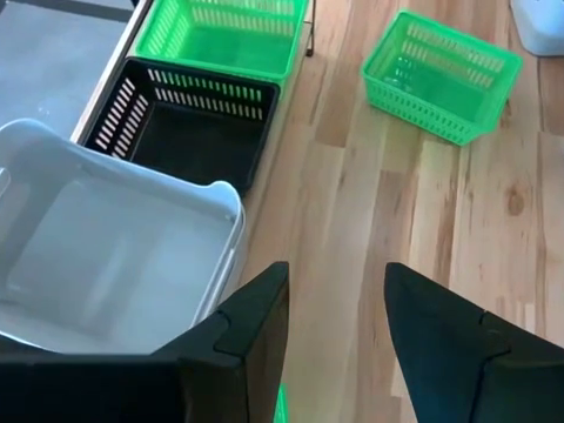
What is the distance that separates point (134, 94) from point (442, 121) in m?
0.342

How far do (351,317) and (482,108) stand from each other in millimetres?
291

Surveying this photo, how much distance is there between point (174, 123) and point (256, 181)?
12.1cm

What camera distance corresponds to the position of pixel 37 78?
1.594 meters

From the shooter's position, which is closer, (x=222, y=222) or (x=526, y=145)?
(x=222, y=222)

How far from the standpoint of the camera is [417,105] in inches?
16.04

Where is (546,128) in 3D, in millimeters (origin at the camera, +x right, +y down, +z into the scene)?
(318, -99, 431)

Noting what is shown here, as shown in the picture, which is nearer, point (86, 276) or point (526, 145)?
point (86, 276)

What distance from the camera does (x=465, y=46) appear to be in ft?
1.418

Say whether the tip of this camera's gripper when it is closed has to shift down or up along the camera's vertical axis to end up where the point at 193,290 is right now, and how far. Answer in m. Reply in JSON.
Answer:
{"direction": "down", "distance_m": 0.052}

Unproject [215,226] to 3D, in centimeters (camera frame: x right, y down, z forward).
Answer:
(-6.1, 1.4, 36.3)

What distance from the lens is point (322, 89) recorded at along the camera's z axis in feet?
1.537

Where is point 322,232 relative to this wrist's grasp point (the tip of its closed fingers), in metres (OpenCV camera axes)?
(0.026, 0.002, 0.295)

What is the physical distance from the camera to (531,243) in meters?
0.385

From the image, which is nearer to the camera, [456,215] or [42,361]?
[42,361]

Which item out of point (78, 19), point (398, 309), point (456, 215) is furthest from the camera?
point (78, 19)

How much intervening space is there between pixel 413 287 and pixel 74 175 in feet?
1.221

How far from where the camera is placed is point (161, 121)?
1.486 feet

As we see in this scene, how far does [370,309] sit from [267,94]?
0.245 m

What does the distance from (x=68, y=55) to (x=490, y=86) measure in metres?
1.703

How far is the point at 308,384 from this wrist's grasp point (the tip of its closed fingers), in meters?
0.283

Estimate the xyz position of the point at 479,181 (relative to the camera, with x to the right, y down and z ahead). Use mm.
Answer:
(224, -34, 413)

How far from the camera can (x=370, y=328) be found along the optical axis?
0.367m

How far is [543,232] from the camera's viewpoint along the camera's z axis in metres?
0.388

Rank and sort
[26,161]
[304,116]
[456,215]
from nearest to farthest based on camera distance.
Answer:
[26,161] → [456,215] → [304,116]

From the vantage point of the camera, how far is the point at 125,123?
0.424 m

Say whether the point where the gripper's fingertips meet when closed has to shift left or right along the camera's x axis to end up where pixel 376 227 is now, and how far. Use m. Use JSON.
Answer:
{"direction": "right", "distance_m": 0.084}
